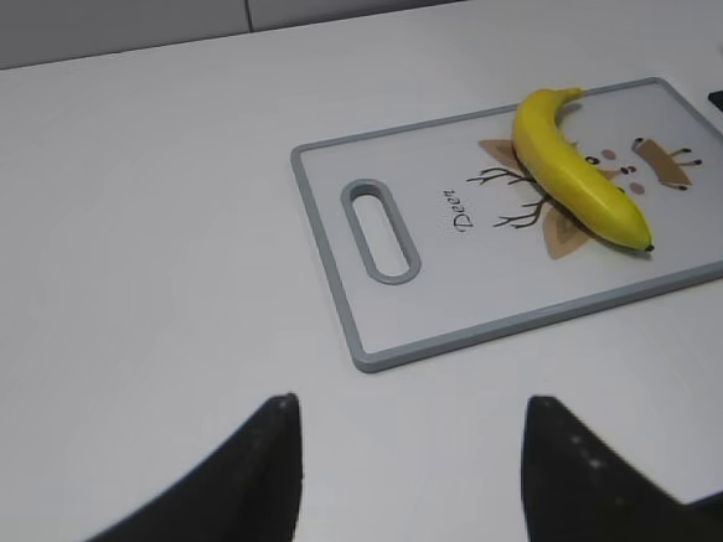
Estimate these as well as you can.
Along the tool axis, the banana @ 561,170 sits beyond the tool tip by 35.0 centimeters.
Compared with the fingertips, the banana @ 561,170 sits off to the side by 11.7 centimeters right.
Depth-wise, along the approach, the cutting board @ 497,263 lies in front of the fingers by 31.0 centimeters.
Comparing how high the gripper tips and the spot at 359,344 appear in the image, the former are lower.
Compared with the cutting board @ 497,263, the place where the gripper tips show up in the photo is lower.
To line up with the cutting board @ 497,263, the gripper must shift right.
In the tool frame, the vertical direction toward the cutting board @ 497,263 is down.
